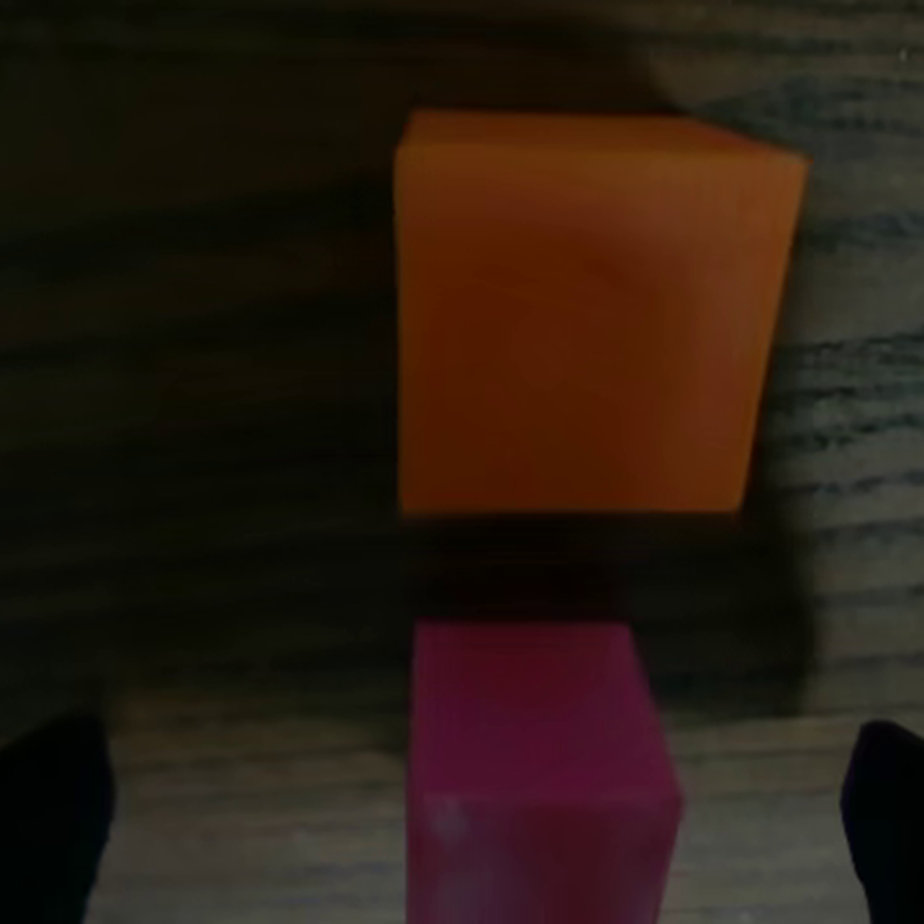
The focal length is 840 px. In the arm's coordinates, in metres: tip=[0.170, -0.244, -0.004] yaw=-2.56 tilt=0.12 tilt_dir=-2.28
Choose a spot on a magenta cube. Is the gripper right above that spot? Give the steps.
Magenta cube: at (537, 768)
Going straight down, the gripper lands at: (469, 771)
Offset right in the image: about 0.006 m
Offset up in the image: about 0.014 m
Image right, in the arm's axes = (cos(yaw), sin(yaw)) = (cos(-2.56), sin(-2.56)) = (-0.836, -0.549)
Image up, in the arm's axes = (-sin(yaw), cos(yaw)) = (0.549, -0.836)
Move = offset right * image right + offset up * image up = 0.006 * (-0.836, -0.549) + 0.014 * (0.549, -0.836) = (0.003, -0.015) m
Target = tip + move = (0.170, -0.244) + (0.003, -0.015) = (0.173, -0.259) m
Length of the move = sqrt(0.003^2 + (-0.015)^2) = 0.015 m
Lined up (within 0.02 m)? 0.015 < 0.02, so yes
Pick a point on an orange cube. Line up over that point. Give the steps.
Orange cube: at (591, 306)
Going straight down, the gripper lands at: (469, 771)
Offset right in the image: about 0.008 m
Offset up in the image: about 0.059 m
Image right, in the arm's axes = (cos(yaw), sin(yaw)) = (cos(-2.56), sin(-2.56)) = (-0.836, -0.549)
Image up, in the arm's axes = (-sin(yaw), cos(yaw)) = (0.549, -0.836)
Move = offset right * image right + offset up * image up = 0.008 * (-0.836, -0.549) + 0.059 * (0.549, -0.836) = (0.026, -0.054) m
Target = tip + move = (0.170, -0.244) + (0.026, -0.054) = (0.196, -0.298) m
Length of the move = sqrt(0.026^2 + (-0.054)^2) = 0.060 m
Lined up to begin with (within 0.02 m)? 0.060 >= 0.02, so no
